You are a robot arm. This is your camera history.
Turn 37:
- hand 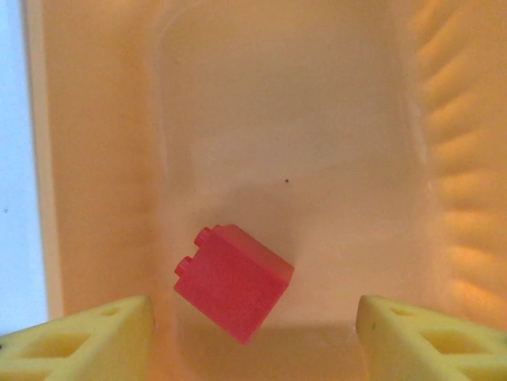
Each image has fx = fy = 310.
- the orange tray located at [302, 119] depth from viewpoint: 15.5 cm
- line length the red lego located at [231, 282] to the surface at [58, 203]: 6.9 cm
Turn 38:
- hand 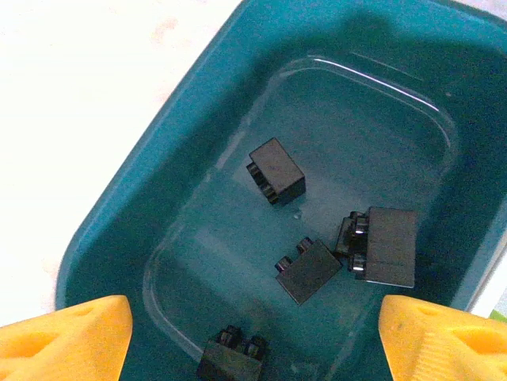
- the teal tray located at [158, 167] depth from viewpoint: 17.9 cm
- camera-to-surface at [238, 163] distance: 22.0 cm
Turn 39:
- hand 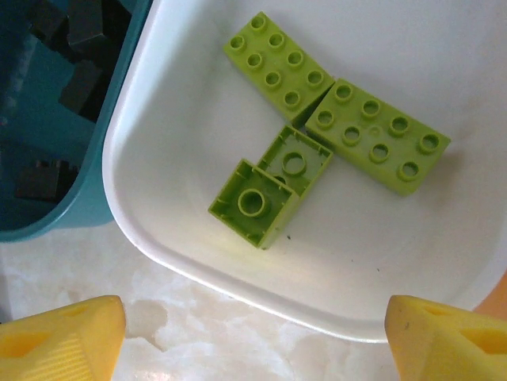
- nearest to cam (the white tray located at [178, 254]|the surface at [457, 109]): the white tray located at [178, 254]
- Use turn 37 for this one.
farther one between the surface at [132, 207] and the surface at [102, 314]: the surface at [132, 207]
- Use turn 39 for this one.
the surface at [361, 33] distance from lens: 18.3 cm
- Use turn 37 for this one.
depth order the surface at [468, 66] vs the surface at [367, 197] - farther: the surface at [367, 197]
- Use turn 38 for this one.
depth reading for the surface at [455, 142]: 19.2 cm
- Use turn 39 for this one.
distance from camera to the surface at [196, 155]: 19.4 cm
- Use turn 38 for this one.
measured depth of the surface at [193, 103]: 17.8 cm
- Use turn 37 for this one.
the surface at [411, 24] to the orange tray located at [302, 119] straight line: 6.6 cm
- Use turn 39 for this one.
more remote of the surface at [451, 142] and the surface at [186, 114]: the surface at [186, 114]
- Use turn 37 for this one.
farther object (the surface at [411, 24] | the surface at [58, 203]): the surface at [411, 24]
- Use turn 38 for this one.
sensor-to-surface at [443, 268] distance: 14.0 cm
